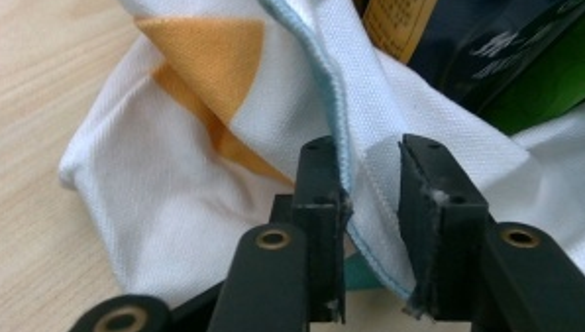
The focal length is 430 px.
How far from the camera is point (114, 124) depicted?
130mm

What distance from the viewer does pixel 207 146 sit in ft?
0.480

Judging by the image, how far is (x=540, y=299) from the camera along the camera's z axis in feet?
0.180

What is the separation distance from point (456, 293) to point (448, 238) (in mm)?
12

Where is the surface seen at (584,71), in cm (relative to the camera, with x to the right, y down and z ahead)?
(8.1, -2.6, 10.9)

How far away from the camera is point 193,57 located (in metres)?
0.090

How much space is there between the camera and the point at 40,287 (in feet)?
0.457

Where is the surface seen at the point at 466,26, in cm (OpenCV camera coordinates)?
(4.3, -3.4, 9.9)

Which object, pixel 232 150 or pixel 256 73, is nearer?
pixel 256 73

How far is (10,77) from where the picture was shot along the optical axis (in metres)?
0.167

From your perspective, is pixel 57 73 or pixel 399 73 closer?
pixel 399 73

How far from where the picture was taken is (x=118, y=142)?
130 millimetres

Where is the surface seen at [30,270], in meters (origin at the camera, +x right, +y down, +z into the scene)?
(-0.080, 0.032, 0.141)

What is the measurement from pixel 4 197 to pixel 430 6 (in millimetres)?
145

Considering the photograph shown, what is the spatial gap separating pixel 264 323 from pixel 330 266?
0.022 m

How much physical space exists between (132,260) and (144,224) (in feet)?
0.034

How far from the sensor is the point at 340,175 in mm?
83

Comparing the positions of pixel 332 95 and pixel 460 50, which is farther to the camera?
pixel 460 50

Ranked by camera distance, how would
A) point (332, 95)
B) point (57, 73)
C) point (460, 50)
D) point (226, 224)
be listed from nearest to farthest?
1. point (332, 95)
2. point (460, 50)
3. point (226, 224)
4. point (57, 73)

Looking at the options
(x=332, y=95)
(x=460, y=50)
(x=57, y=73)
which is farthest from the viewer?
(x=57, y=73)

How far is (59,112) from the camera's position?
0.538 feet

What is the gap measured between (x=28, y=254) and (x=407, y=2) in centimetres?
13.6
